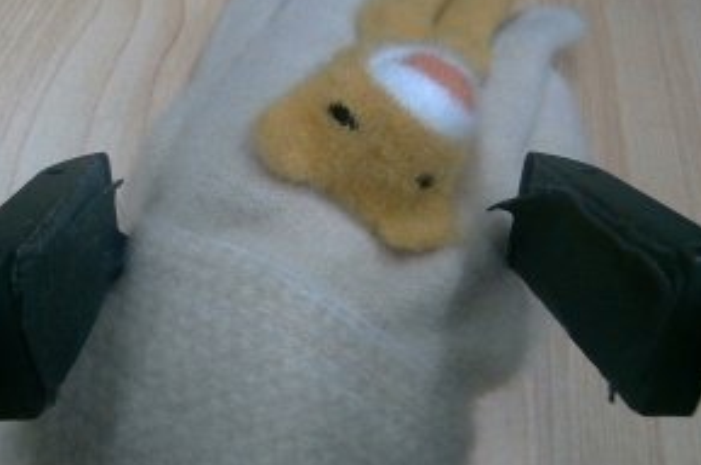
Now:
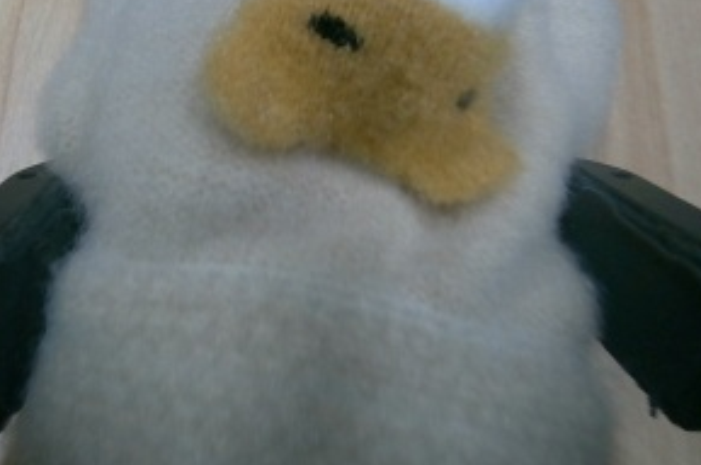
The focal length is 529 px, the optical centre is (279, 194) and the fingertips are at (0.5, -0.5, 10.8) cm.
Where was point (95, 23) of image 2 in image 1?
[202, 82]
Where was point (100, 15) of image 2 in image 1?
[206, 78]
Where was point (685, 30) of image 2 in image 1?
[650, 158]
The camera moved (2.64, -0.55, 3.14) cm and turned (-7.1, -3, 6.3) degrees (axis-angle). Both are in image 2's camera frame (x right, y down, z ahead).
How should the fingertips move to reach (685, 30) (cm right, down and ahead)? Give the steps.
In image 1: (650, 158)
Lens distortion: small, but the shift is too small to rely on once the turn is undone
Depth ~ 12.3 cm
Right of the camera ~ 9.6 cm
Down from the camera ~ -3.9 cm
Offset = (right, down, depth) - fingertips = (9.6, -3.9, 12.3) - (0.5, -0.5, 10.8) = (9.1, -3.4, 1.5) cm
Is that point where the fingertips would close? no
